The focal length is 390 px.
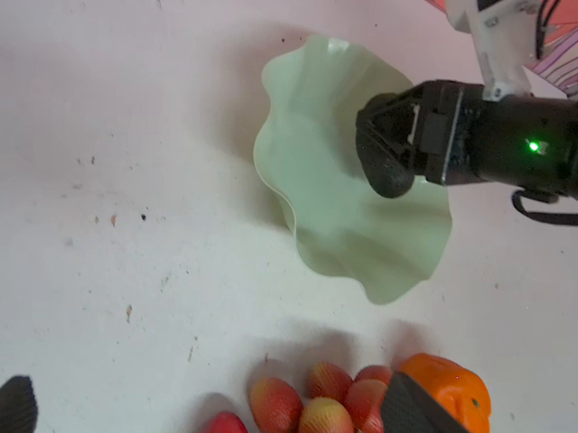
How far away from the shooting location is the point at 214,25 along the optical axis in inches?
14.28

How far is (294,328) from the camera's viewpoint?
35.6 centimetres

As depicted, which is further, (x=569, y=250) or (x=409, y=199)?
(x=569, y=250)

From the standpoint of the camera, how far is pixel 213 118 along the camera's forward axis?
342 millimetres

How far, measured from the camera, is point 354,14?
0.507 meters

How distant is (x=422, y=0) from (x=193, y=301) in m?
0.552

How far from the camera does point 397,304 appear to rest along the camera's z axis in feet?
1.462

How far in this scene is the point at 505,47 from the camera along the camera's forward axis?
0.315 meters

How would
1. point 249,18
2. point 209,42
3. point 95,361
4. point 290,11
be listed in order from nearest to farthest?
point 95,361 < point 209,42 < point 249,18 < point 290,11

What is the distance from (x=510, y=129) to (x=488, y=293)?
11.85 inches

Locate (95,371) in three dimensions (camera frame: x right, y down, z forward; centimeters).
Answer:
(-13.0, 9.7, 24.7)

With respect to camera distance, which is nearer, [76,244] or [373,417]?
[76,244]

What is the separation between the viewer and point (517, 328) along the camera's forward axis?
57.5 centimetres

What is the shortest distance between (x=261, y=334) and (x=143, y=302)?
0.105 m

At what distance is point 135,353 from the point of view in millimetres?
267

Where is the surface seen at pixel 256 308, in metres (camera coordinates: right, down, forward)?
(-0.030, 0.072, 0.336)

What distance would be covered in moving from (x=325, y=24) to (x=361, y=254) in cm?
25.8

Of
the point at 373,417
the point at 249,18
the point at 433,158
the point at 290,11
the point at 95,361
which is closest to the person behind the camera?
the point at 95,361

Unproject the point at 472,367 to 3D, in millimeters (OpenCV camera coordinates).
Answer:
(192, 153, 500)

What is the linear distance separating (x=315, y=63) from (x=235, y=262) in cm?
18.9

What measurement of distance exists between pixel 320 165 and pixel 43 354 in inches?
11.54

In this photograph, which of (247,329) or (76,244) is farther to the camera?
(247,329)

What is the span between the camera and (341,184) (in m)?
0.426
